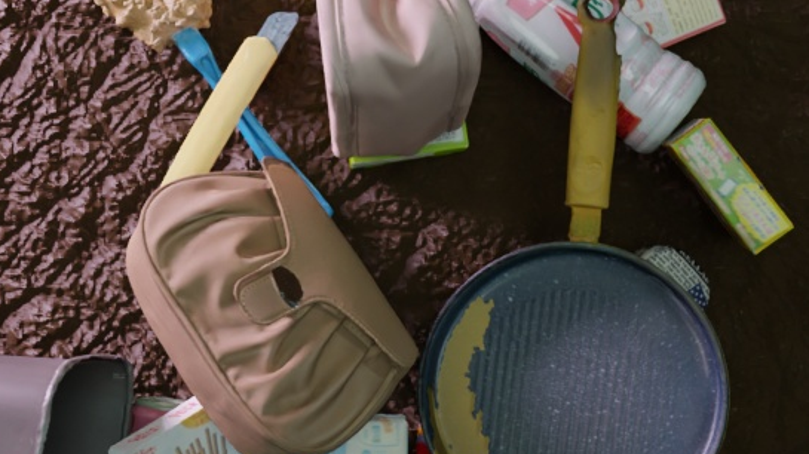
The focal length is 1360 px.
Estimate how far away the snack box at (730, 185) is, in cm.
90.2
